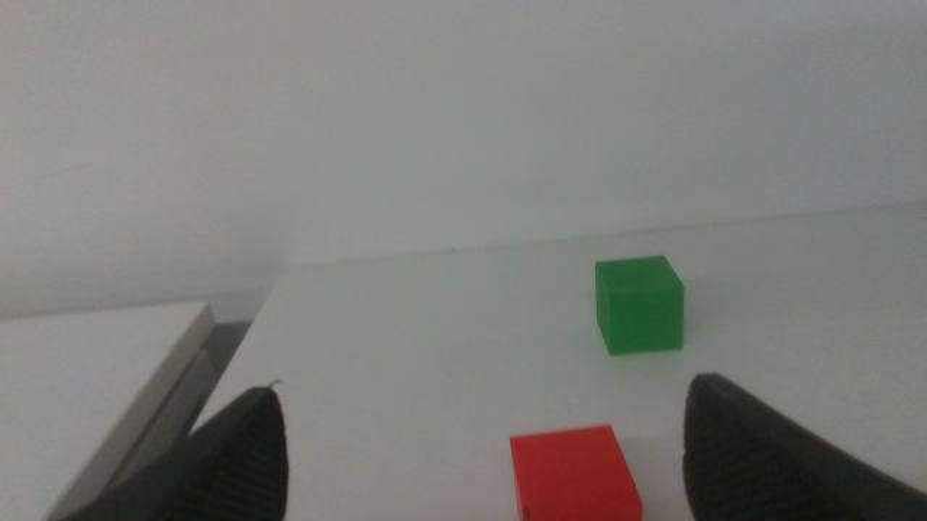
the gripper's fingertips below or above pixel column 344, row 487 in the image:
above
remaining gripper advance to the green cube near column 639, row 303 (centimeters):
31.0
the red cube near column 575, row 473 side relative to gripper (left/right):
right
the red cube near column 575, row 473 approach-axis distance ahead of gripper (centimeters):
14.7
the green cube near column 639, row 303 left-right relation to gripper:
right
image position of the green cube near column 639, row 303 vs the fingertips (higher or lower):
higher
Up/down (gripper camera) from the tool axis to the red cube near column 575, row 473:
down
